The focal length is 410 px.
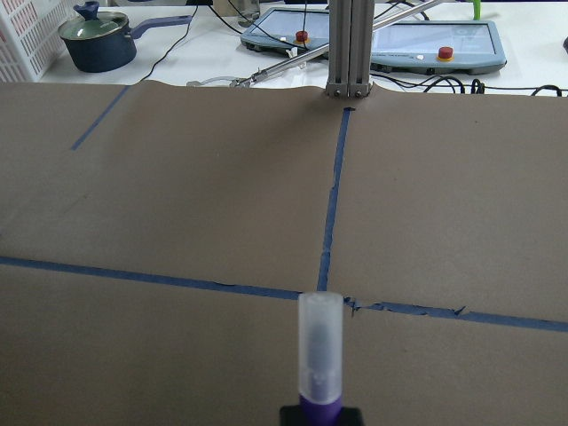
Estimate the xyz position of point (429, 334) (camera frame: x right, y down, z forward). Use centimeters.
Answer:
(12.9, 11.0, 36.7)

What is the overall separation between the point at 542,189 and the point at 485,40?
1.922 ft

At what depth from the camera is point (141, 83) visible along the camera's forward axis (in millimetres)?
740

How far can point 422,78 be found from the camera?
877 millimetres

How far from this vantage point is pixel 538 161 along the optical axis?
51.8 centimetres

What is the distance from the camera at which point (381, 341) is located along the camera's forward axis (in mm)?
366

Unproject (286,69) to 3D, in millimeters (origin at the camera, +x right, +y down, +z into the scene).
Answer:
(3, -321, 926)

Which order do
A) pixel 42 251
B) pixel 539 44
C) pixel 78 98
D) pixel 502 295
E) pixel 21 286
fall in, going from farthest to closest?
pixel 539 44 > pixel 78 98 > pixel 42 251 > pixel 21 286 > pixel 502 295

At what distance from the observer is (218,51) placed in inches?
41.59

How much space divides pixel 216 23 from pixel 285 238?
0.946 metres

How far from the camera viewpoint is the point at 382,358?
0.354m

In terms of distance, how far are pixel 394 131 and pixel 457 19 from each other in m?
0.648

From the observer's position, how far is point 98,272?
1.457ft

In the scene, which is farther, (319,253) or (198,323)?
(319,253)

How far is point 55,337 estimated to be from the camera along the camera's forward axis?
1.287 ft

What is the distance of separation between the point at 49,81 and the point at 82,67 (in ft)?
0.278

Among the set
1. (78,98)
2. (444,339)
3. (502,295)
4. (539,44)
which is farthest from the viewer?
(539,44)

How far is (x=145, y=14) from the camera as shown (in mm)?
1259

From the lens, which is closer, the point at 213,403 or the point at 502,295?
the point at 213,403

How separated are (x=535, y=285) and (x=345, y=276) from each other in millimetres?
181

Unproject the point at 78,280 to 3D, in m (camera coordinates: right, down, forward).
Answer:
(-0.221, 0.074, 0.439)

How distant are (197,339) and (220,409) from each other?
0.069m

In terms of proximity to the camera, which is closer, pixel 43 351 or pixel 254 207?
pixel 43 351
